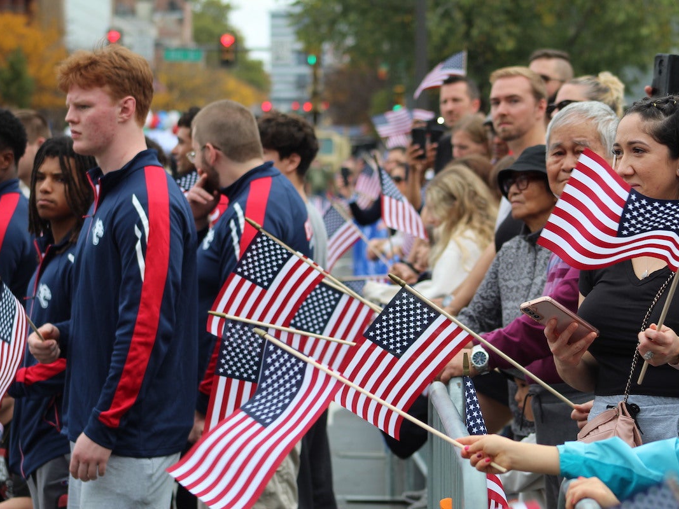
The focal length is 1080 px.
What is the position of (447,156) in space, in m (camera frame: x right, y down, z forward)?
(0.95, -0.86, 9.53)

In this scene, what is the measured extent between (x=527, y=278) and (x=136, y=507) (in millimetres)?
2069

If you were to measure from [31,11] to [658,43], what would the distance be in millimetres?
46954

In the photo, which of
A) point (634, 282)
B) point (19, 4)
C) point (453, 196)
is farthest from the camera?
point (19, 4)

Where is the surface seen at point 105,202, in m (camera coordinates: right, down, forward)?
(-0.95, -0.21, 4.43)

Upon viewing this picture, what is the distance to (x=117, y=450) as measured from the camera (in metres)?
4.23

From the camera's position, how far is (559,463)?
115 inches

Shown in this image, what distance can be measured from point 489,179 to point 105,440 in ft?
12.7

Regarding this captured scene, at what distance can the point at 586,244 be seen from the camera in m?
3.65

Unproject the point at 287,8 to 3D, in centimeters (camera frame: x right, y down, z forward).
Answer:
(-140, -666, 2940)

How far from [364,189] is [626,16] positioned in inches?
601

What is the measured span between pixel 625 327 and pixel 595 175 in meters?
0.53

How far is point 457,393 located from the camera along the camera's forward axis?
4.05 metres

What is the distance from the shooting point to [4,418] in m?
5.91

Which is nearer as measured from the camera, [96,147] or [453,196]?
[96,147]

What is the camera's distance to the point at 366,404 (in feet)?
13.3

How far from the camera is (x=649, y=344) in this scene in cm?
321

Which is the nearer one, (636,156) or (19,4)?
(636,156)

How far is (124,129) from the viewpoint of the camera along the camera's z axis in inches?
179

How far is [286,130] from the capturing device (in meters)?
6.93

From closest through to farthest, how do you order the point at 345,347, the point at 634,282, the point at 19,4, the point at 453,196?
1. the point at 634,282
2. the point at 345,347
3. the point at 453,196
4. the point at 19,4

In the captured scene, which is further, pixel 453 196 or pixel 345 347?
pixel 453 196

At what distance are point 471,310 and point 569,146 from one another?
3.46 ft
